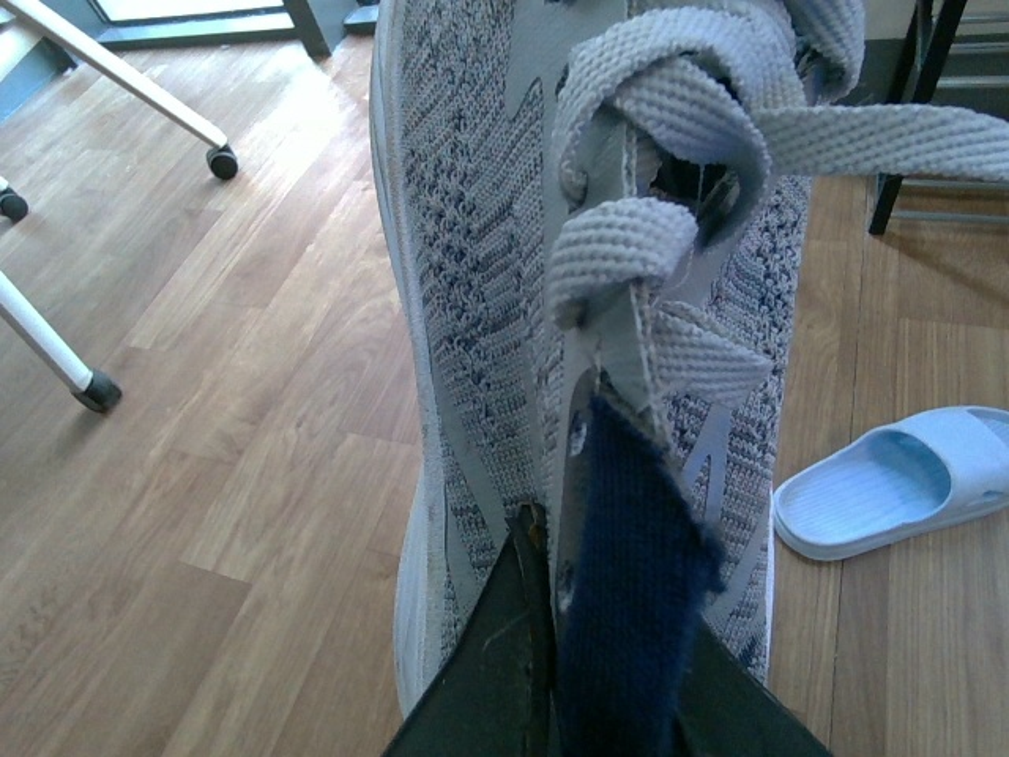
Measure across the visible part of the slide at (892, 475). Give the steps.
True size ≈ 10.8 cm
Edges: (878, 427), (912, 537)
Size in the image = √((912 - 878)² + (537 - 427)²) = 115 px
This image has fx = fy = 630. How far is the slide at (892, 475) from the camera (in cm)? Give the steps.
Distance from the camera = focal length × true size / size in the image = 630 × 10.8 / 115 = 59.2 cm
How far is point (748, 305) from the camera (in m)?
0.10
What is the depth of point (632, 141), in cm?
6.5
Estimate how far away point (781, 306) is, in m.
0.10
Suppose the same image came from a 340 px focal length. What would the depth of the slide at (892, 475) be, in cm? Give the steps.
Distance from the camera = focal length × true size / size in the image = 340 × 10.8 / 115 = 31.9 cm
